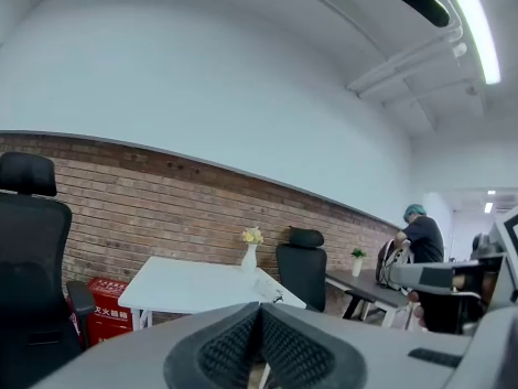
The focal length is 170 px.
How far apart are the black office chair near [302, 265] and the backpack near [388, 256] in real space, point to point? Approximately 875 mm
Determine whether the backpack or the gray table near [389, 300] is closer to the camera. The gray table
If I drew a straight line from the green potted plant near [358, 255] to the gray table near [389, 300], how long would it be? Approximately 570 mm
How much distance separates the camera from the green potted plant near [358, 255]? Approximately 1462 mm
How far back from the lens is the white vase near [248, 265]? Approximately 1106 mm
